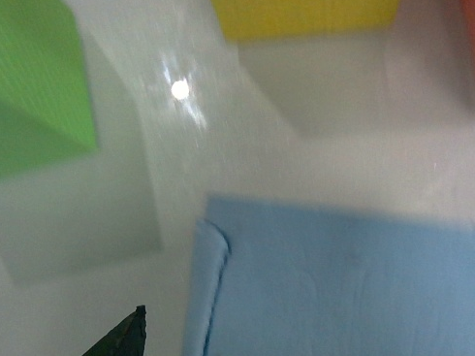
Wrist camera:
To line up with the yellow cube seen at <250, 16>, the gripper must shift left.
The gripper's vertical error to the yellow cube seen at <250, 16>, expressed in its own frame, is 6.7 centimetres up.
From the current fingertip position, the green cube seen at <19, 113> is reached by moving 7.8 centimetres left, 4.3 centimetres up and 3.8 centimetres forward.
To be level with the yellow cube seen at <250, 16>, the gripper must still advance 7.5 centimetres.
